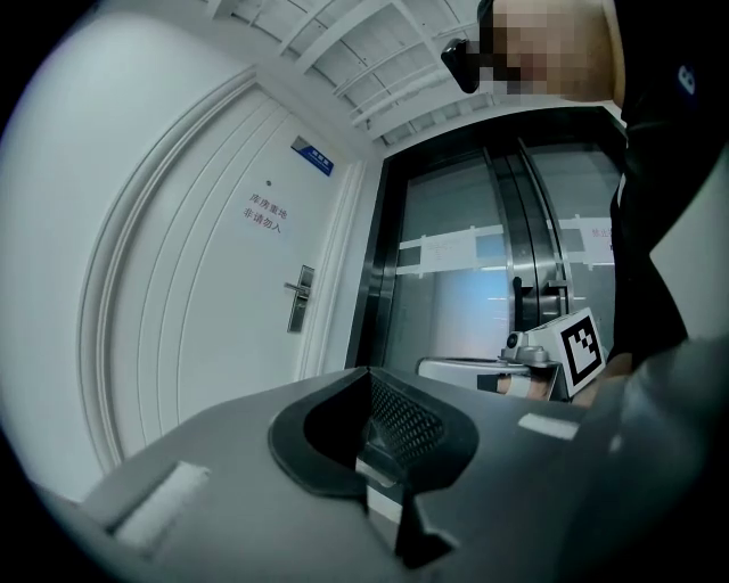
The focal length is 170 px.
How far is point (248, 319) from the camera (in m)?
0.616
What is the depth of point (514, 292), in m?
0.603
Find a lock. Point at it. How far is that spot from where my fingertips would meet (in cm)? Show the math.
Where the fingertips would meet: at (378, 367), depth: about 11.0 cm
Lock: at (300, 298), depth: about 80.7 cm
Forward = object depth - fingertip depth = 80.7 - 11.0 = 69.7 cm
Right of the fingertips: about -33.5 cm
Down from the fingertips: about -0.3 cm
Distance = sqrt(forward^2 + right^2 + down^2) = sqrt(69.7^2 + (-33.5)^2 + (-0.3)^2) = 77.3 cm
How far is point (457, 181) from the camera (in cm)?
104.3
